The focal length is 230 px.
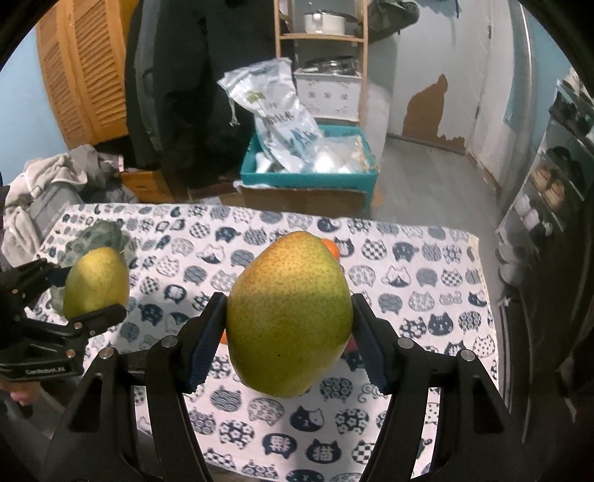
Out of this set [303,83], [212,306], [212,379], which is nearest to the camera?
[212,306]

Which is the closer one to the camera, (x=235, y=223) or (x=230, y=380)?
(x=230, y=380)

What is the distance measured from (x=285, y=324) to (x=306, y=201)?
1.748 feet

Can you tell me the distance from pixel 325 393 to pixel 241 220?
31.1 cm

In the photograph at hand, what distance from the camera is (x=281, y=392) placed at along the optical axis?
0.089 m

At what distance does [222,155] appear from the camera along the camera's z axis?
0.712 metres

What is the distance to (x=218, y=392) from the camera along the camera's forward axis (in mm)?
233

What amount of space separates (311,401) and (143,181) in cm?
109.0

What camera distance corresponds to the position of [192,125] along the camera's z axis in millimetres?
598

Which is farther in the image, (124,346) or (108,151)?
(108,151)

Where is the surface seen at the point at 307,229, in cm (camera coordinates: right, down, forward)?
(3.5, -1.8, 38.7)

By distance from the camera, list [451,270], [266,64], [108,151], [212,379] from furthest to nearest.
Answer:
[108,151], [266,64], [451,270], [212,379]

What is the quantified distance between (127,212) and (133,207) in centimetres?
2.1

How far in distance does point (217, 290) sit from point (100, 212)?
1.486 feet

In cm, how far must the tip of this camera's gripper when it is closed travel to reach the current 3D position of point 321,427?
19.9

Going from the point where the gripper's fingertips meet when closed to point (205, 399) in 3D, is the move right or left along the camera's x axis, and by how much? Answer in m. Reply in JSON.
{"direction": "left", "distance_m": 0.105}

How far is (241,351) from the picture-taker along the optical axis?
0.290 feet

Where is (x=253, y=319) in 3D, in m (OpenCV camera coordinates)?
(-0.014, 0.032, 0.088)

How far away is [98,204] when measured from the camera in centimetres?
48.4

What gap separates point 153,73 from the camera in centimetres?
44.6

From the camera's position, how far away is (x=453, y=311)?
0.263 meters

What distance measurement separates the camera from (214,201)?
0.804m

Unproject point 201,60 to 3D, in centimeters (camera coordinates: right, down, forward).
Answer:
(-24.1, -50.0, 45.8)

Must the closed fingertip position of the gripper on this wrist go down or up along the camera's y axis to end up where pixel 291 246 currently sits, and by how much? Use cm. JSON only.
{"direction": "up", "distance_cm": 3.3}

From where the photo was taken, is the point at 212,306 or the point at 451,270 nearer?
the point at 212,306

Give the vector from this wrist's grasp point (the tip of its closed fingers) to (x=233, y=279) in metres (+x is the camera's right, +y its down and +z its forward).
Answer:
(-0.086, 0.026, 0.219)

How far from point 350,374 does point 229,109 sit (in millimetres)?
701
